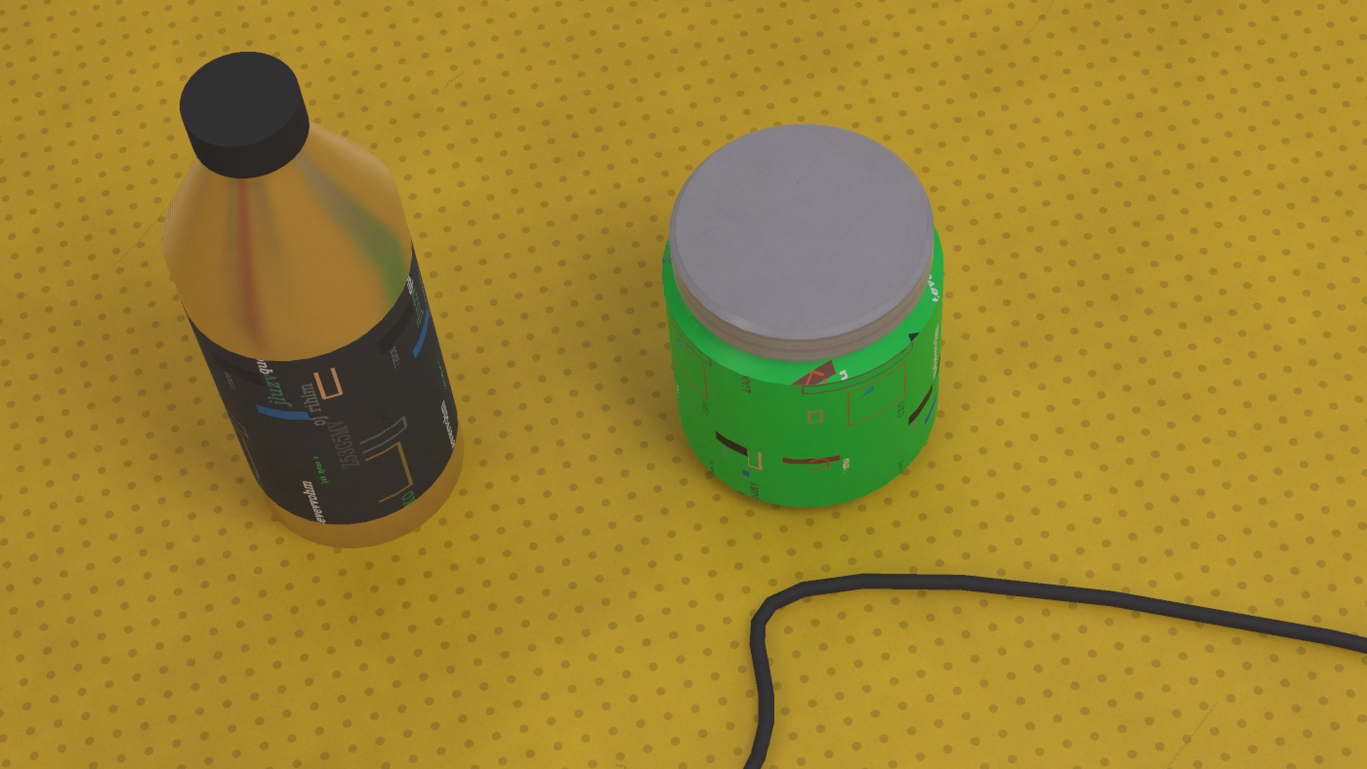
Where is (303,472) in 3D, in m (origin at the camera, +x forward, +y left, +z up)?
(0.719, 0.108, -0.025)

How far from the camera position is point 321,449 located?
70.6cm

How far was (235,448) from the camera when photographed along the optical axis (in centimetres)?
77.7

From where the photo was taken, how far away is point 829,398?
27.40 inches

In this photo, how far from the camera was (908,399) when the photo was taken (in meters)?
0.719

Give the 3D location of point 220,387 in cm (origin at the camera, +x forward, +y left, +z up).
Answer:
(70.3, 12.9, -0.1)

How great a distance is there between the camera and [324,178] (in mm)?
643

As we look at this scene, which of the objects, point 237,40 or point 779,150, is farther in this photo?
point 237,40

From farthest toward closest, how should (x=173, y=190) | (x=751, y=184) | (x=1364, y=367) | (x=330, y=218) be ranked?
(x=173, y=190), (x=1364, y=367), (x=751, y=184), (x=330, y=218)

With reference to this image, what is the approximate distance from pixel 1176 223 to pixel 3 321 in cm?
37.6

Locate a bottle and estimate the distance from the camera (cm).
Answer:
(310, 310), 65.2 cm

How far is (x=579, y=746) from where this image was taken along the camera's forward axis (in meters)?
0.718

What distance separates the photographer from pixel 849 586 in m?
0.735

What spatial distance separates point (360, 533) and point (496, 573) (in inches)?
1.65

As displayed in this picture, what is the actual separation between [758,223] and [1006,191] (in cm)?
14.5

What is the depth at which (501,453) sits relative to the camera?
771mm

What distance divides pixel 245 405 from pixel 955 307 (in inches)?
8.96

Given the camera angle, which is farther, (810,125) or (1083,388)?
(1083,388)
